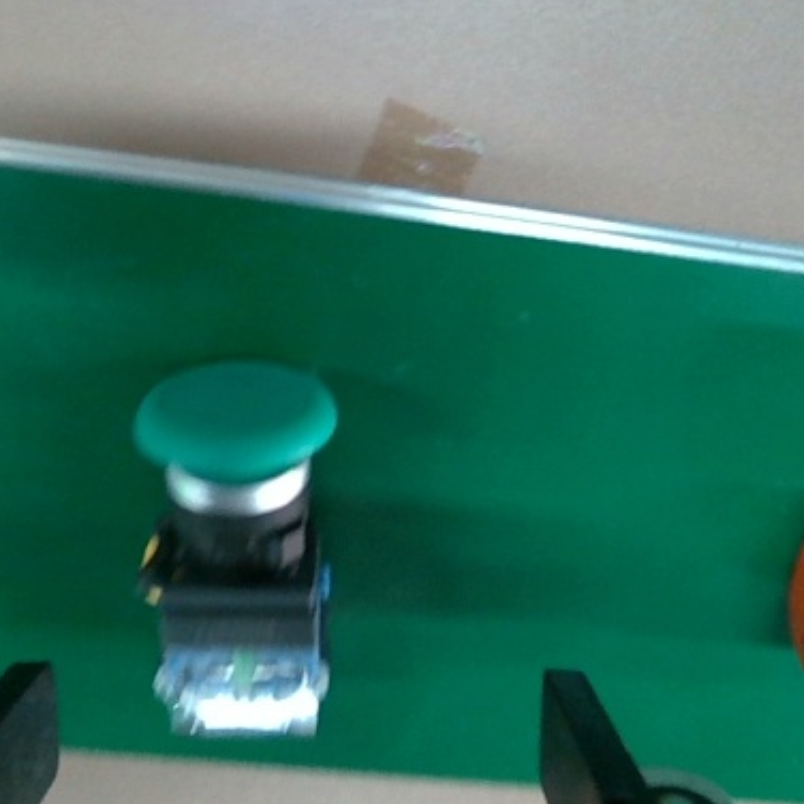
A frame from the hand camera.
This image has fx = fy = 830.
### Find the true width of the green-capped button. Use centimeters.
3.9 cm

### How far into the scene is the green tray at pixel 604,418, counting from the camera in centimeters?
18.0 cm

